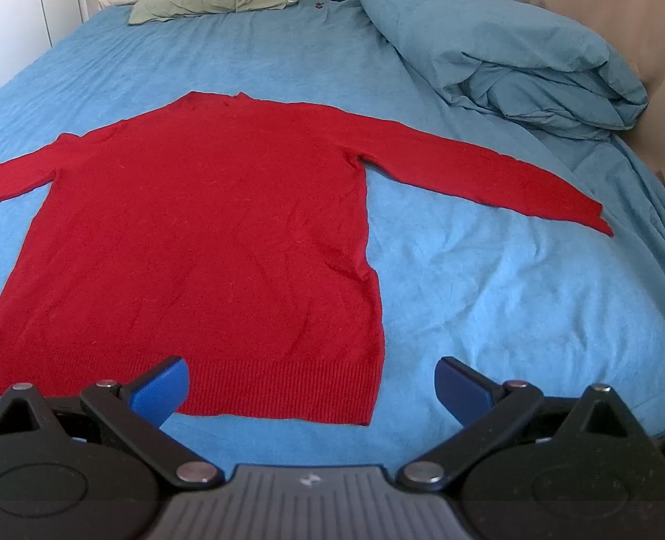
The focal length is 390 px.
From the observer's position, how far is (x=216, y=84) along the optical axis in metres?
0.689

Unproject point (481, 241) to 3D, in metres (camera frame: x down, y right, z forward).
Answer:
(-0.033, 0.170, 0.417)

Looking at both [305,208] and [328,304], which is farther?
[305,208]

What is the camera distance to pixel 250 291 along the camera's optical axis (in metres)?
0.346

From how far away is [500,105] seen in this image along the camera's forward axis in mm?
595

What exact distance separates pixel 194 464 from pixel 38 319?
0.354 m

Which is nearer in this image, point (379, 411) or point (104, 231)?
point (379, 411)

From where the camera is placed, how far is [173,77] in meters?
0.712

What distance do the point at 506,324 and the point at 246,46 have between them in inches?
34.81

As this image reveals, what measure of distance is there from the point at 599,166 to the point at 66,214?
86.2 centimetres

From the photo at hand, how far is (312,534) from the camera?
4.4 centimetres

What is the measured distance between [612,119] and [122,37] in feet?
4.560

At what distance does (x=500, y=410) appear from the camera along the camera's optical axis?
0.253ft

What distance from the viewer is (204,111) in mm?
584

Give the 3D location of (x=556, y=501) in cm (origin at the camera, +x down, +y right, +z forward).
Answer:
(3.6, 3.6, 4.5)

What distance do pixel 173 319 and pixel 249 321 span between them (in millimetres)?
69

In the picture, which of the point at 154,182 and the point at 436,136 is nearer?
the point at 154,182

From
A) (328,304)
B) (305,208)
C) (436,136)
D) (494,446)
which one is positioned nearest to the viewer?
(494,446)

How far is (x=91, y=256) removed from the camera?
35.6 centimetres

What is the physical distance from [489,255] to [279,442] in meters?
0.291

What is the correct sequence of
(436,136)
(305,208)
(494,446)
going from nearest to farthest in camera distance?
(494,446), (305,208), (436,136)

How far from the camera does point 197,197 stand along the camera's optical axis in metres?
0.433

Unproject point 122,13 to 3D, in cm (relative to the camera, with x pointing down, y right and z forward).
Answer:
(-109.3, -86.0, 117.1)
